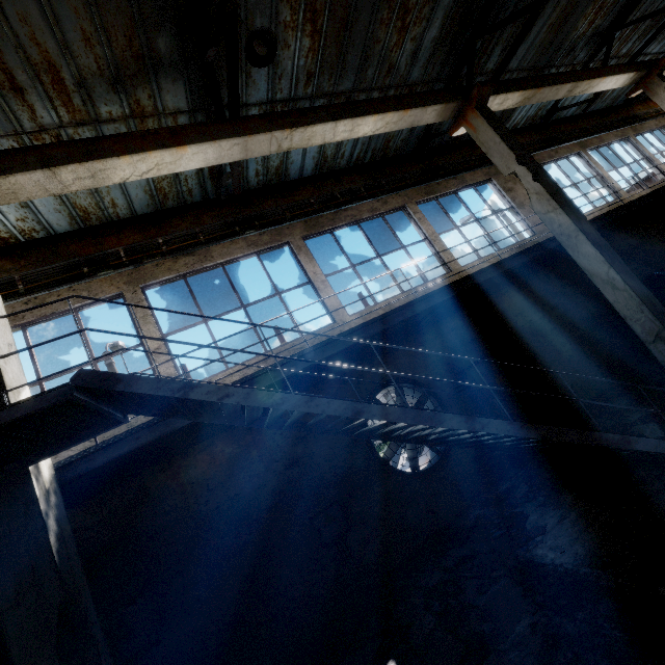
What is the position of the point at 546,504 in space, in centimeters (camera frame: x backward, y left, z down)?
(-562, -361, 291)

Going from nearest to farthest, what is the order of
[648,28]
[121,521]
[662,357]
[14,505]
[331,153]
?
1. [14,505]
2. [121,521]
3. [662,357]
4. [331,153]
5. [648,28]

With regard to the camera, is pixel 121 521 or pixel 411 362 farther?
pixel 411 362

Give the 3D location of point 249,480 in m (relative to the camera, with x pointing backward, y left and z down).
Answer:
(-6.44, 1.60, 2.87)

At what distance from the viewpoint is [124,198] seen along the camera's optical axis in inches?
298

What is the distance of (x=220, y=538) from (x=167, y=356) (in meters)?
3.65

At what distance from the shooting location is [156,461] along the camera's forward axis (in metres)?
5.88

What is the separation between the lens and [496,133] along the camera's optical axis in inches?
298

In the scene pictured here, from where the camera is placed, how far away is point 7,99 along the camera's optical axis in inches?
203

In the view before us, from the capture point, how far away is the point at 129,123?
6289 mm

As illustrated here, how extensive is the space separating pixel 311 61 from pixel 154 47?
310cm

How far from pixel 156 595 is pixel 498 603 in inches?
206

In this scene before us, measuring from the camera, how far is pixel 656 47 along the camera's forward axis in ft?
45.2

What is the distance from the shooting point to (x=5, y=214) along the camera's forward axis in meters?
6.57

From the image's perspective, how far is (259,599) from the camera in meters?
5.76

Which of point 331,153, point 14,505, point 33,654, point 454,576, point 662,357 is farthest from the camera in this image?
point 331,153

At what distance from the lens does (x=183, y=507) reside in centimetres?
602

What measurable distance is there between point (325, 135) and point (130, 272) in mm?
5191

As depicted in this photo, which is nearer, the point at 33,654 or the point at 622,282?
the point at 33,654

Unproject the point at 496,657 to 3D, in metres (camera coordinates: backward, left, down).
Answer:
(-3.47, -1.71, 3.39)

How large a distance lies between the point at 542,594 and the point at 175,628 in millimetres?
5488

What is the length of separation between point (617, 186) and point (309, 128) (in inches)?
569

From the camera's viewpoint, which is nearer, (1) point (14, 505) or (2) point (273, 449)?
(1) point (14, 505)
